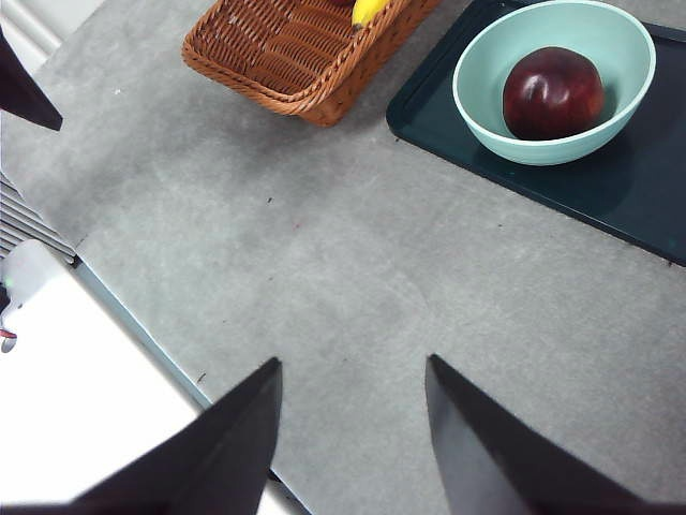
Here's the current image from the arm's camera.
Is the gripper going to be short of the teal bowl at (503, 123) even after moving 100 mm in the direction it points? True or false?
true

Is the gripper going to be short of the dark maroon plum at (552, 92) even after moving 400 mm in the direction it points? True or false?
false

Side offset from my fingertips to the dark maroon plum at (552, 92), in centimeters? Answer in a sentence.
Laterally, the dark maroon plum at (552, 92) lies away from the gripper tips by 12.5 cm right.

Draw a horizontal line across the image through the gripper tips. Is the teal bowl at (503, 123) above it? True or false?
True.

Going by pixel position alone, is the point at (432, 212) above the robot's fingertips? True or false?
True.

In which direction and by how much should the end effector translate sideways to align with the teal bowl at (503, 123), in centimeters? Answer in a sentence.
Lining my fingers up with the teal bowl at (503, 123) takes a sideways move of 11.2 cm right.

